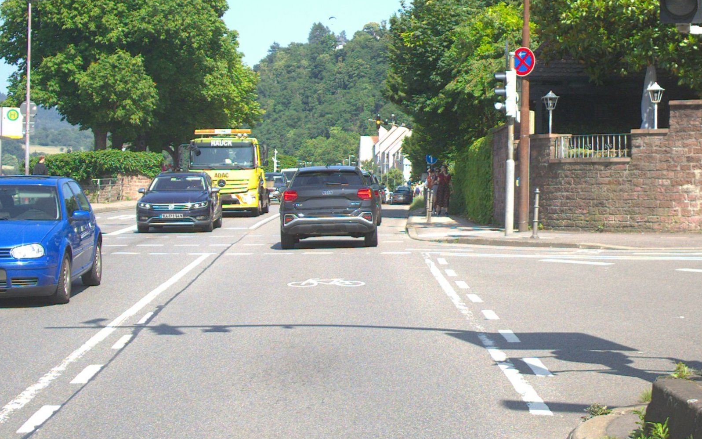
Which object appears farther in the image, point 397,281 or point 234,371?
point 397,281

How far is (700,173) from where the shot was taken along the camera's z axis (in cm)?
2840

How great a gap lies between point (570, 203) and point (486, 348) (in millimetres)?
18785

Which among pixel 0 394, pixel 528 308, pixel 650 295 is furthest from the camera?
pixel 650 295

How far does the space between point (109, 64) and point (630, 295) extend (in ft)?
213

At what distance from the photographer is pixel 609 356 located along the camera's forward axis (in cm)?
1202

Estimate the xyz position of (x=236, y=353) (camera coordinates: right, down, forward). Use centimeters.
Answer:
(-91, 107, 1200)

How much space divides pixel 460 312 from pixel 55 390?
5.88m

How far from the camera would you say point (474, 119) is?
49469mm

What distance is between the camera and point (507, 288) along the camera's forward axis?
1796 cm

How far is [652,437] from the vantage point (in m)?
8.12

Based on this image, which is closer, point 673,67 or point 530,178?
point 530,178

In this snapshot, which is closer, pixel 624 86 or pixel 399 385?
pixel 399 385

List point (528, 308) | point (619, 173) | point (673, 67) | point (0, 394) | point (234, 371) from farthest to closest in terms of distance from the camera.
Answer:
point (673, 67) > point (619, 173) > point (528, 308) > point (234, 371) > point (0, 394)

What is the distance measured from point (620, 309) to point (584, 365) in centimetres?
430

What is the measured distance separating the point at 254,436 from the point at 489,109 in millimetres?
39388

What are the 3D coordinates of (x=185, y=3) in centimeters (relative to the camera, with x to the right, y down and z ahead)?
(-878, -1138, 7986)

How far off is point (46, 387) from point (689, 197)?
20127 millimetres

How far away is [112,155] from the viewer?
70723 mm

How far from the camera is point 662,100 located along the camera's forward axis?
3416cm

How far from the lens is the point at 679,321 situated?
14600 mm

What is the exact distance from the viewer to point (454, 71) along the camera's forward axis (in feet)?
155

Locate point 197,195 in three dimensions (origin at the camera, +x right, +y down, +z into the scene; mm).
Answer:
(-3748, -587, 36821)
